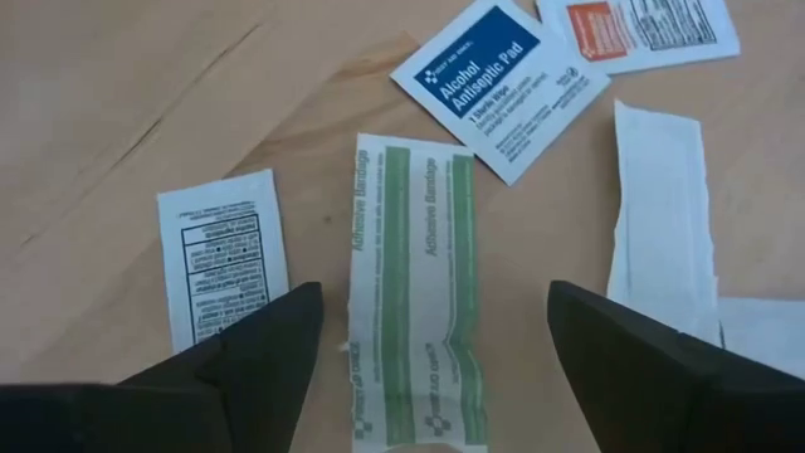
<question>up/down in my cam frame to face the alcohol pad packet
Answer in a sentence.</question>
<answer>Nudge it up.</answer>
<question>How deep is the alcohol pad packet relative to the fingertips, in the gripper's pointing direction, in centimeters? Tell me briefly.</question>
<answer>Around 3.9 cm forward.</answer>
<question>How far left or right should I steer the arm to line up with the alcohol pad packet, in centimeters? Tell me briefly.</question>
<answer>About 2.1 cm right.</answer>
